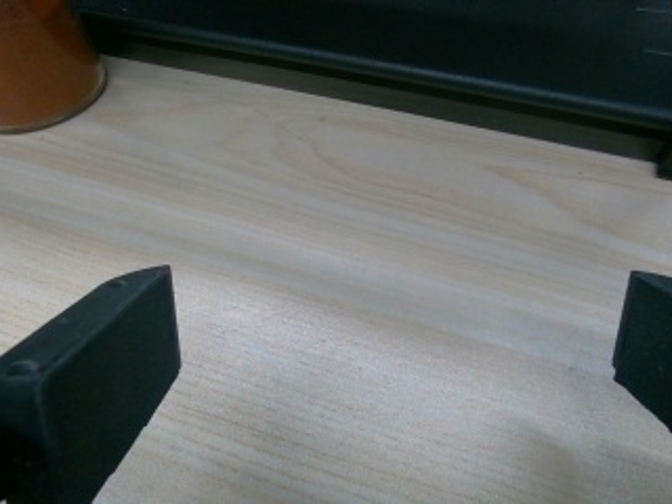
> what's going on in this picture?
two dark gripper fingers are open above a light wood-grain surface, with part of an orange-brown container at the top left and a long black object along the back.
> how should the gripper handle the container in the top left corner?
gently, keeping it upright
> Checking: how far is point x=610, y=484 from my camera right now? Answer in a sentence.
Point x=610, y=484 sits about 9.3 cm away.
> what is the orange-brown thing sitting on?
the light wood-grain surface
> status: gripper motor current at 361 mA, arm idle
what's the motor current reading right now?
361 mA
> Looking at this photo, is point x=481, y=250 farther from the camera than the orange jar @ x=5, y=64?
no
> Depth to point x=473, y=70, please. Answer in a sentence.
I'd say 16.1 cm.
